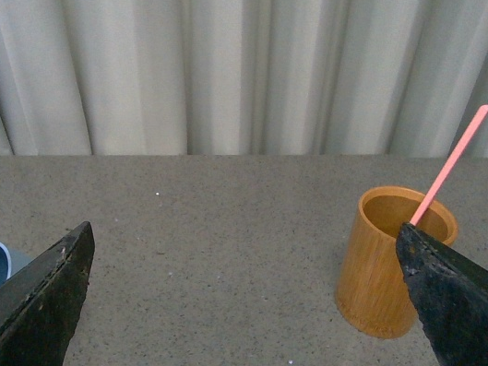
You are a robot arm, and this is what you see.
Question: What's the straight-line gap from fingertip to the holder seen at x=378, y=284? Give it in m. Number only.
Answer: 0.289

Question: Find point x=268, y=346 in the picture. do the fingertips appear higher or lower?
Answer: higher

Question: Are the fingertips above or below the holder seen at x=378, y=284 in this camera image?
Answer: above

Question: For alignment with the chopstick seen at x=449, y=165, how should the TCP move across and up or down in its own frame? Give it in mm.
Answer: right by 212; down by 109

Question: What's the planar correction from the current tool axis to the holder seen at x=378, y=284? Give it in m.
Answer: right by 0.146; down by 0.201

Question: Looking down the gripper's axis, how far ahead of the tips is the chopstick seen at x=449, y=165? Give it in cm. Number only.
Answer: 20.5

